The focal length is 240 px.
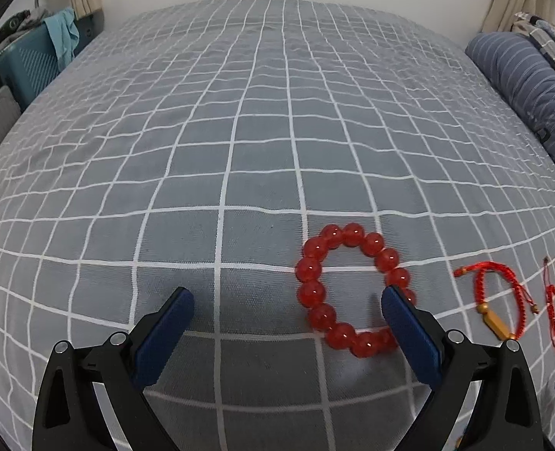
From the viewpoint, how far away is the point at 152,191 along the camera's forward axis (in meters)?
0.150

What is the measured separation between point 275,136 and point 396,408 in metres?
0.205

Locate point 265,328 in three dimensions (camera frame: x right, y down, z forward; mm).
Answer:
(-6, 49, 106)

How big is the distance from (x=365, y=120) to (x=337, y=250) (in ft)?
0.518

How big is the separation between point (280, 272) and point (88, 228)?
141mm

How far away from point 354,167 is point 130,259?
167 millimetres

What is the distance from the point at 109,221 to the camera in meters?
0.134

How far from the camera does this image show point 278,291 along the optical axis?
11.6 centimetres

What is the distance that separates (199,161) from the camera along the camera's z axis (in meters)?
0.168

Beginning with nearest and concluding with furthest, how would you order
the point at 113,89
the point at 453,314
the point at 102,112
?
the point at 453,314
the point at 102,112
the point at 113,89

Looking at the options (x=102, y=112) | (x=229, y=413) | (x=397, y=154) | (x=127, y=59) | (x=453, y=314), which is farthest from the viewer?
(x=127, y=59)

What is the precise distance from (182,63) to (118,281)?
0.362 meters

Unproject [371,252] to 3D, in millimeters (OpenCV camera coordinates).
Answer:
(55, 16, 130)

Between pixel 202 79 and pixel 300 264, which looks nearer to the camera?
pixel 300 264

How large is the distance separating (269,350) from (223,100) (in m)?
0.235

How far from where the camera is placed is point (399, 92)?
0.910 feet

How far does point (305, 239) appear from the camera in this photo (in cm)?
13.3

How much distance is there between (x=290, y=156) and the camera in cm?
17.2

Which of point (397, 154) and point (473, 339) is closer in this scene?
point (473, 339)

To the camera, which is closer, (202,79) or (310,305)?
(310,305)

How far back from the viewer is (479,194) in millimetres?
167

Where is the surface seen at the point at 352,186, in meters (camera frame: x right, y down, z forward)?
(0.053, -0.027, 0.159)

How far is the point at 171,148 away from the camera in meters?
0.178
